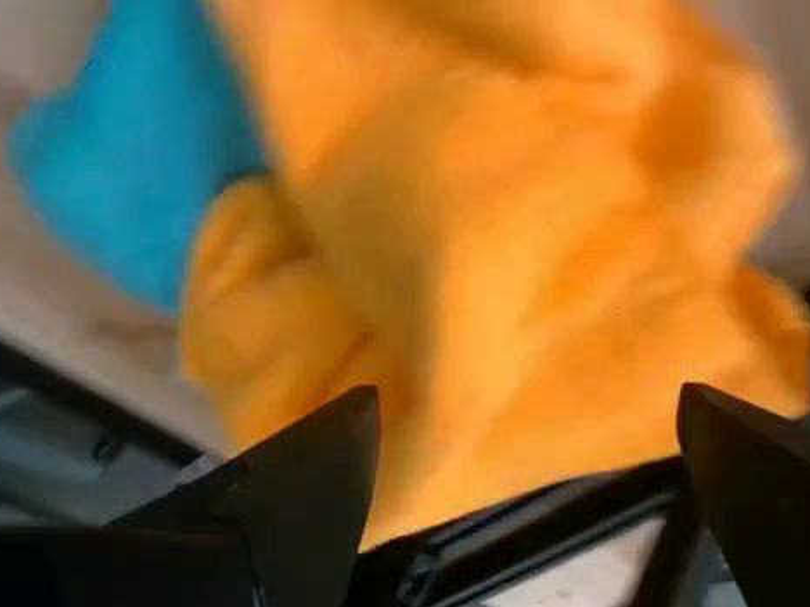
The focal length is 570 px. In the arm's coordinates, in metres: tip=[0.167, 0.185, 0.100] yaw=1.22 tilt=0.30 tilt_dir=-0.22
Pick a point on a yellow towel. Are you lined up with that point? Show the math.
Yellow towel: at (475, 260)
Going straight down, the gripper lands at: (513, 265)
Offset right in the picture ≈ -0.011 m
Offset up in the picture ≈ 0.003 m
Picture right, in the arm's axes = (cos(yaw), sin(yaw)) = (cos(1.22), sin(1.22)) = (0.344, 0.939)
Picture up, in the arm's axes = (-sin(yaw), cos(yaw)) = (-0.939, 0.344)
Move = offset right * picture right + offset up * picture up = -0.011 * (0.344, 0.939) + 0.003 * (-0.939, 0.344) = (-0.007, -0.009) m
Goal = tip + move = (0.167, 0.185) + (-0.007, -0.009) = (0.160, 0.176) m
Length of the move = sqrt((-0.007)^2 + (-0.009)^2) = 0.011 m
Lined up (within 0.02 m)? 0.011 < 0.02, so yes
